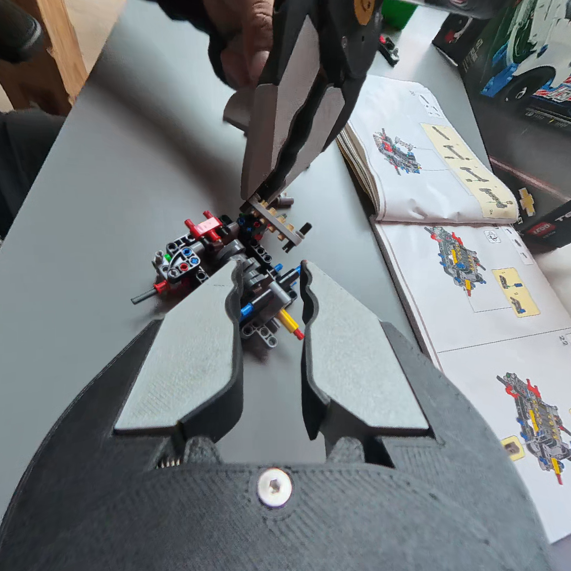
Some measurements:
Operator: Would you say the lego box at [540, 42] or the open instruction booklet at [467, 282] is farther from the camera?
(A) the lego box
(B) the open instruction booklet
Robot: A
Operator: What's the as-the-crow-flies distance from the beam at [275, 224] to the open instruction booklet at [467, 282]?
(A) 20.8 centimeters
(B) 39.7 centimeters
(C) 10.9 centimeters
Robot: A
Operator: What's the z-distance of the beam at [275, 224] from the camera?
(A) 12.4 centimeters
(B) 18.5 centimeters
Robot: B
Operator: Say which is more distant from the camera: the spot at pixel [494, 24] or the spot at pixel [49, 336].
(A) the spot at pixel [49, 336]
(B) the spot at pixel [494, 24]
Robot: B
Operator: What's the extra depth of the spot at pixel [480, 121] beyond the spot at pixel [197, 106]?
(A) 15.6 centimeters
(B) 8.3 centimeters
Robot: A
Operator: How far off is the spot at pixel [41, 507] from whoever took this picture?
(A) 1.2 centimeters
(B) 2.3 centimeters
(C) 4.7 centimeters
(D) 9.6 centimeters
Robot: C
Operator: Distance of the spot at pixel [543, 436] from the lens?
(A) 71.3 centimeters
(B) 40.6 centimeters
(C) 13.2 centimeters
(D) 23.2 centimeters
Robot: D
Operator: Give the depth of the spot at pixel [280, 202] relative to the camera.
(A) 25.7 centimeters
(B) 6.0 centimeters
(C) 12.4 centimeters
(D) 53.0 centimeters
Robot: A
